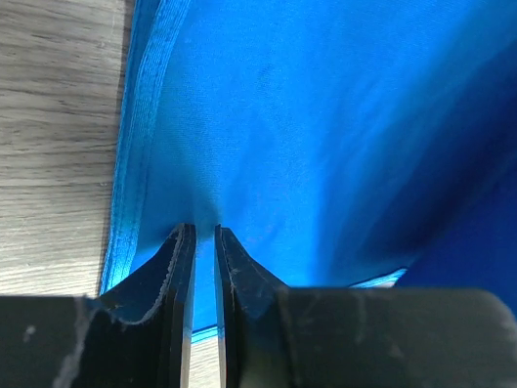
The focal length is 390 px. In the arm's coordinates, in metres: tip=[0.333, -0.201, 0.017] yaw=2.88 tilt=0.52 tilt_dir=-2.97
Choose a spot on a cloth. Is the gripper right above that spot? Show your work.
Cloth: pixel (318, 96)
Spot straight below the gripper: (196, 224)
Gap right in the picture ≈ 0.049 m
Gap up in the picture ≈ 0.046 m
Picture right, in the arm's axes = (cos(yaw), sin(yaw)) = (cos(2.88), sin(2.88)) = (-0.966, 0.259)
Picture up, in the arm's axes = (-sin(yaw), cos(yaw)) = (-0.259, -0.966)
Move = gap right × picture right + gap up × picture up = 0.049 × (-0.966, 0.259) + 0.046 × (-0.259, -0.966) = (-0.059, -0.032) m
Goal = tip + move = (0.333, -0.201) + (-0.059, -0.032) = (0.274, -0.233) m
Length of the move = √((-0.059)² + (-0.032)²) = 0.067 m
Lined up (within 0.02 m)? 0.067 ≥ 0.02, so no
